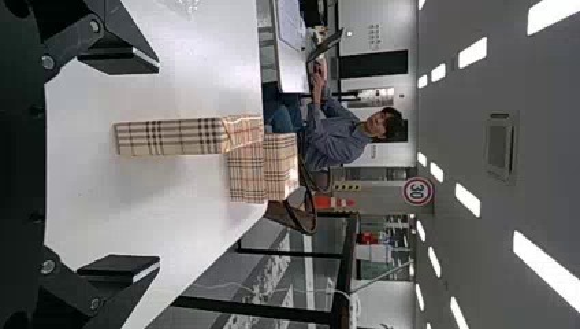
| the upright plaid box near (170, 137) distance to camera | 0.25 m. |
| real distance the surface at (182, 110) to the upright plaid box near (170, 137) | 0.13 m. |
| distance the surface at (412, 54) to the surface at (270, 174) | 10.38 m. |
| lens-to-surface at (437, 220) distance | 7.25 m. |
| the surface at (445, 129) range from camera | 6.41 m. |
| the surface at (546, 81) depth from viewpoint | 2.83 m. |
